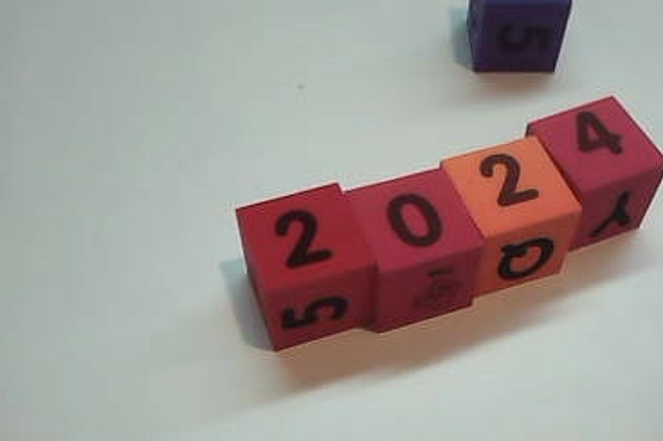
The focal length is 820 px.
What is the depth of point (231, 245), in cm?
42.4
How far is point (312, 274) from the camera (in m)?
0.353
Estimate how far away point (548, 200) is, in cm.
37.8
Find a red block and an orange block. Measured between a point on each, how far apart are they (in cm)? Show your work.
Red block: at (420, 233), depth ≈ 36.7 cm
Orange block: at (517, 197), depth ≈ 37.9 cm
Offset across the image ≈ 4.9 cm
Depth offset = 37.9 − 36.7 = 1.2 cm
Distance = √(offset across the image² + depth offset²) = √(4.9² + 1.2²) = 5.0 cm
